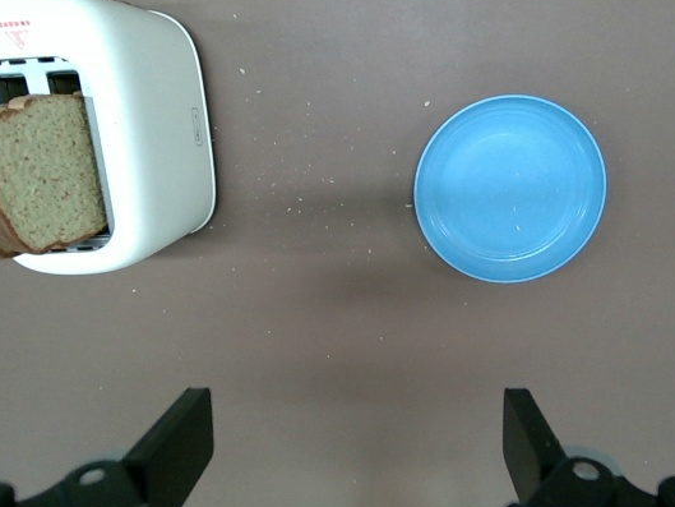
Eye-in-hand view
**Question:** The white toaster should sit in the middle of the final image. Adding canvas is not allowed, only trimming: which side, right or left?
**Answer:** Right

**Question:** Rotating the image by a half turn, which half holds the blue plate at pixel (511,188), right or left?
**Answer:** Left

**Question:** If the white toaster were slid right in the camera's view with the gripper held still, would the two get closer?
**Answer:** Yes

